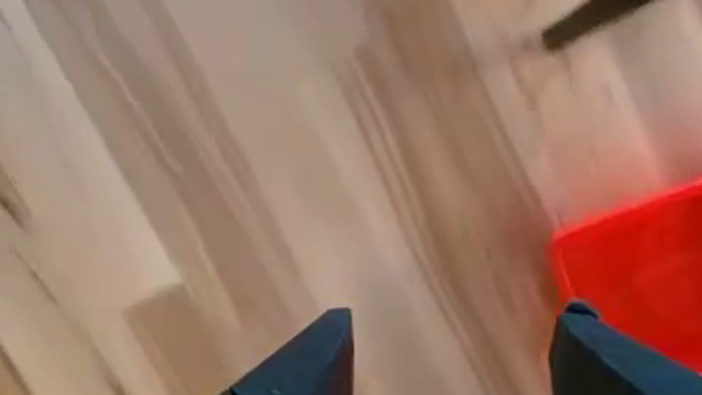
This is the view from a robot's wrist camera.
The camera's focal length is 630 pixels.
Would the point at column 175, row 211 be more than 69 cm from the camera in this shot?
No.

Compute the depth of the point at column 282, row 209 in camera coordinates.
29 cm.

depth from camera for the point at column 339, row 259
30 cm.

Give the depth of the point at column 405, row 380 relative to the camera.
30 cm.

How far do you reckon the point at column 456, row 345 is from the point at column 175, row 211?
15 cm.

